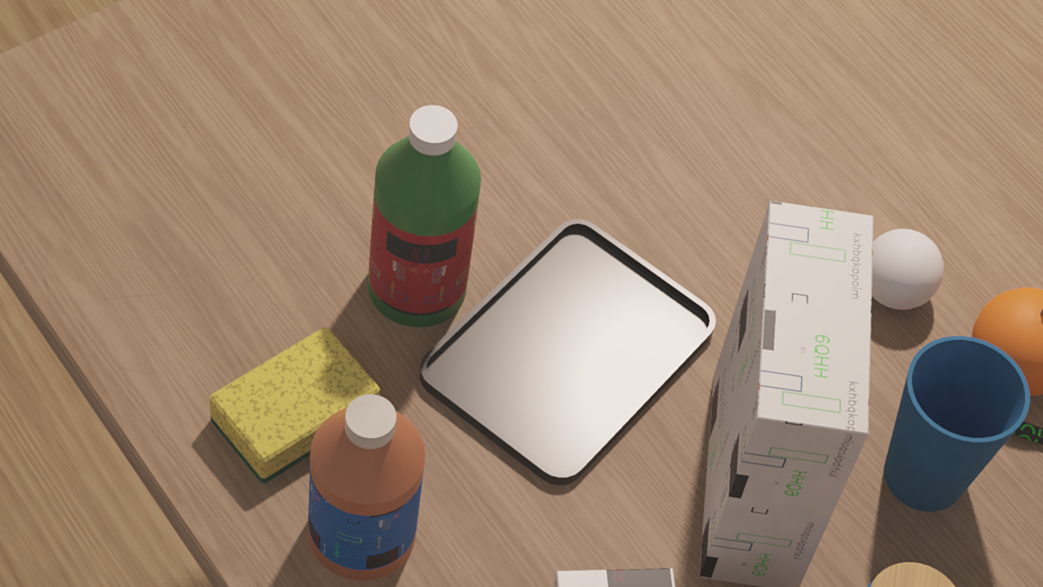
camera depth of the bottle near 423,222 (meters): 1.40
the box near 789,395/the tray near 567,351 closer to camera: box
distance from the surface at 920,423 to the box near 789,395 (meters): 0.15
